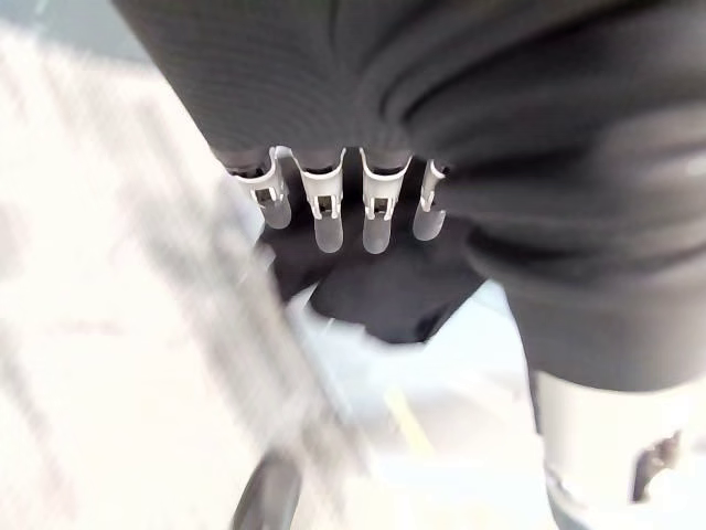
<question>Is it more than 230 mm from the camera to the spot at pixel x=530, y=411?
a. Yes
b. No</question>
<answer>a. Yes</answer>
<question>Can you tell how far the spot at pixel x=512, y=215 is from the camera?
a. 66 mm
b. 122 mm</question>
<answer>a. 66 mm</answer>
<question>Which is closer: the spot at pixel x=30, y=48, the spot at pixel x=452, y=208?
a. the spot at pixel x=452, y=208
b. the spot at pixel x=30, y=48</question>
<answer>a. the spot at pixel x=452, y=208</answer>
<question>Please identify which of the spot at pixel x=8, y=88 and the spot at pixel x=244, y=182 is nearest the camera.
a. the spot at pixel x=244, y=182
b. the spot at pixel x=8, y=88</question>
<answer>a. the spot at pixel x=244, y=182</answer>
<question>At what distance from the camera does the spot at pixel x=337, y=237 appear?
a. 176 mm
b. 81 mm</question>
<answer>a. 176 mm</answer>
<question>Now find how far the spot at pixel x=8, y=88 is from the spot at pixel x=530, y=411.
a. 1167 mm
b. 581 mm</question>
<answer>b. 581 mm</answer>
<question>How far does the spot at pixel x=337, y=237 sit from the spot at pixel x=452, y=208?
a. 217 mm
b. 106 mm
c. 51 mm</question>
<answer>b. 106 mm</answer>
